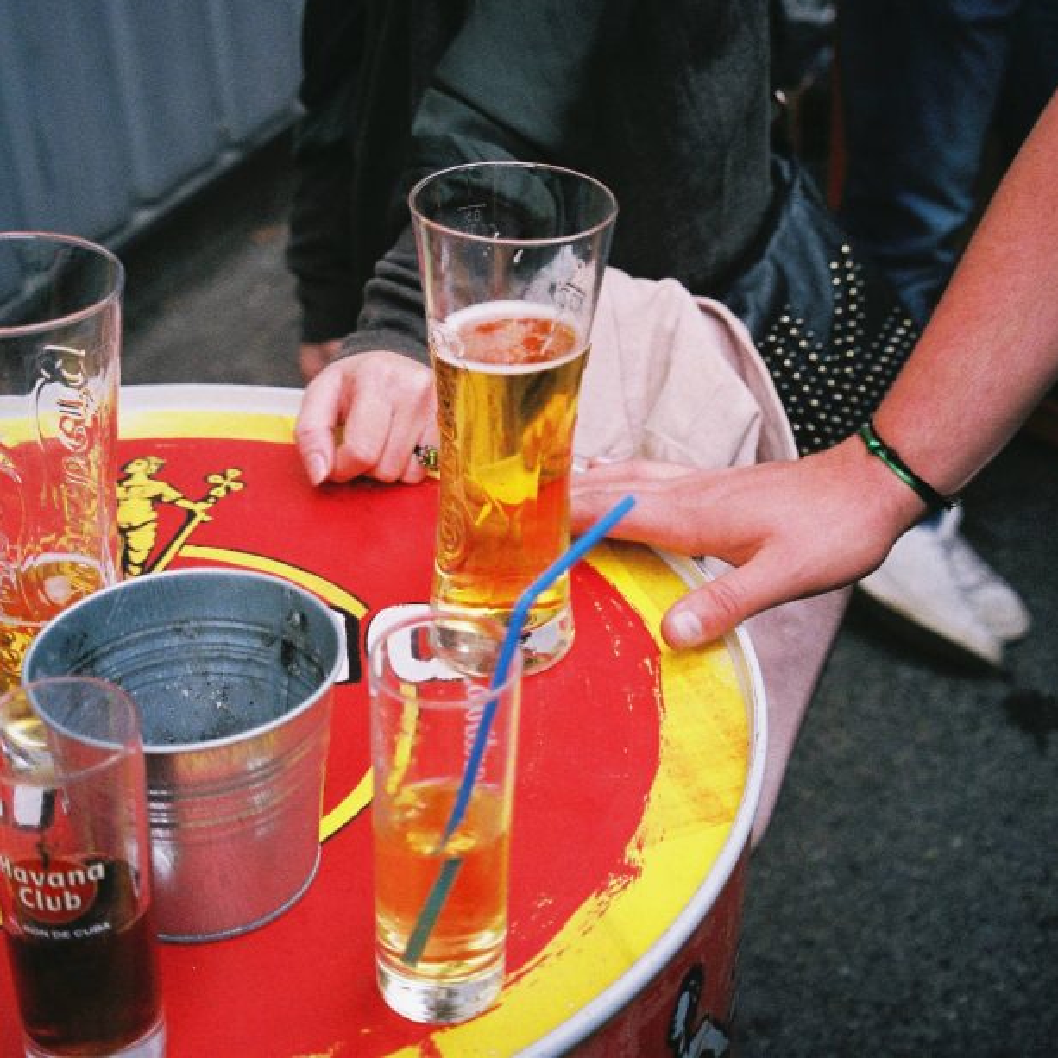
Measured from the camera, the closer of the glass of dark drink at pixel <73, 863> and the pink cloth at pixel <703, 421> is the glass of dark drink.
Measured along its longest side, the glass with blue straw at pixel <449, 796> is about 14 centimeters.
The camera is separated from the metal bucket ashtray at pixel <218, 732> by 85 centimeters.
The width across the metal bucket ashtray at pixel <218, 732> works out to 12 centimeters.
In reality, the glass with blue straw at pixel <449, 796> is 5 centimeters wide.
